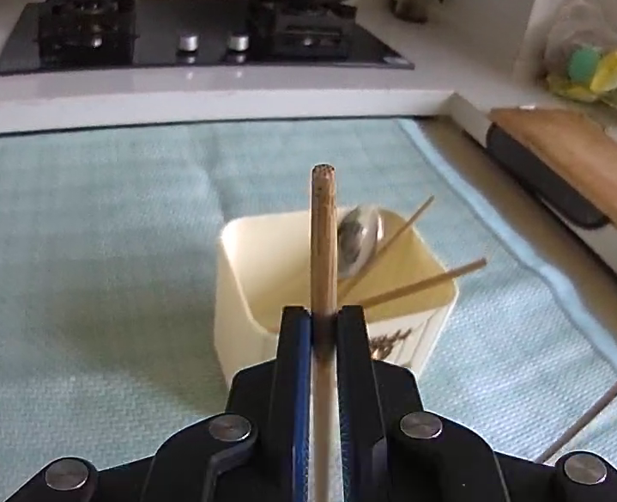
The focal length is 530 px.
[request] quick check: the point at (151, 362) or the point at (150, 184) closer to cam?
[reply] The point at (151, 362).
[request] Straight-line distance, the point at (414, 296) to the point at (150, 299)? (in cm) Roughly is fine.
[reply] Around 25 centimetres.
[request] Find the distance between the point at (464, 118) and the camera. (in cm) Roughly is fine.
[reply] Around 88 centimetres.
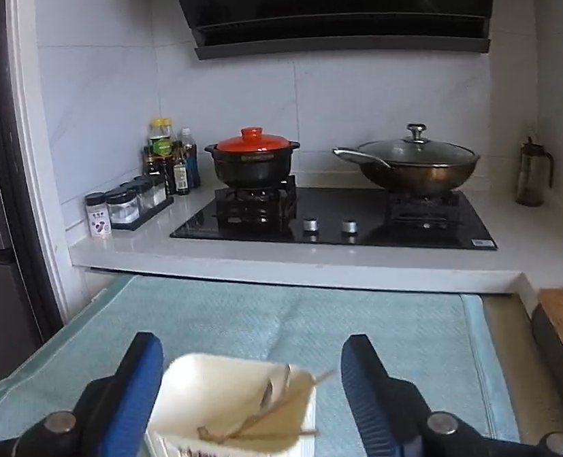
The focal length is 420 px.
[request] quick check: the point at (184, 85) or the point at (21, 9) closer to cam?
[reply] The point at (21, 9).
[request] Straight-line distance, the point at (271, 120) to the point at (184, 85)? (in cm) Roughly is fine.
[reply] Around 33 centimetres.
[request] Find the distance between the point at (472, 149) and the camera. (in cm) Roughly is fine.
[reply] Around 121 centimetres.
